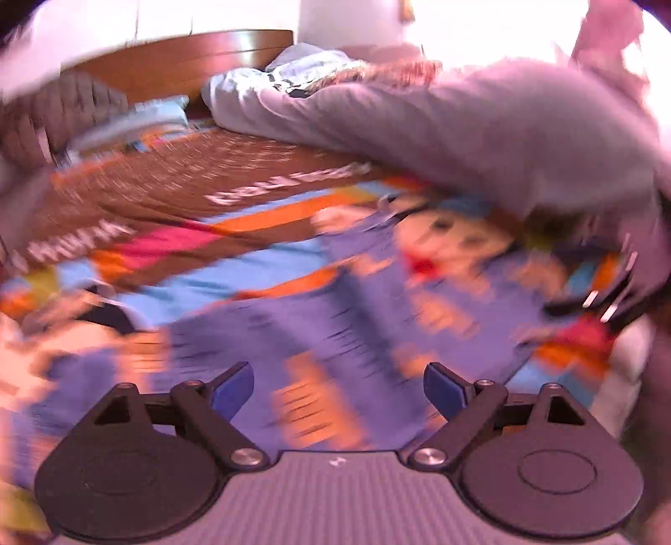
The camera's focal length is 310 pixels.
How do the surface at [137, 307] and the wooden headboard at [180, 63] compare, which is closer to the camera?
the surface at [137, 307]
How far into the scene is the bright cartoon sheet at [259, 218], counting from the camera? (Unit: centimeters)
~47.8 centimeters
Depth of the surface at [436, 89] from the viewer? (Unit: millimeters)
~530 millimeters
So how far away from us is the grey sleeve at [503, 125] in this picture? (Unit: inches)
~16.6 inches
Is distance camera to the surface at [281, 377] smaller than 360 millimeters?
yes
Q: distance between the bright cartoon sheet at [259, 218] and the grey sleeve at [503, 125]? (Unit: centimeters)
~44.0 centimeters
